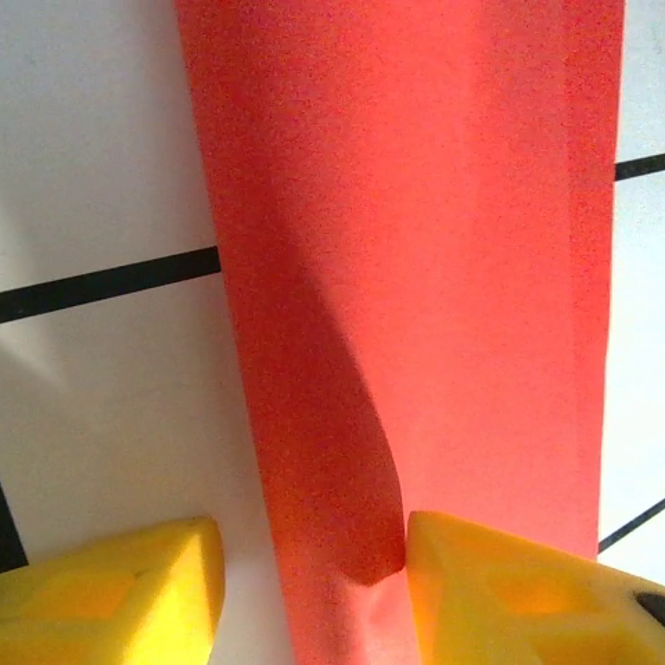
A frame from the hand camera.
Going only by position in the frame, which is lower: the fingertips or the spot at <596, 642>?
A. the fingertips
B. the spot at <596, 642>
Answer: B. the spot at <596, 642>
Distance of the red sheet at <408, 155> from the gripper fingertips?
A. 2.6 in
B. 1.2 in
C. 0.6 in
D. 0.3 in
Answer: A. 2.6 in
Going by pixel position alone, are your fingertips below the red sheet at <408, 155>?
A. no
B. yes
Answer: B. yes
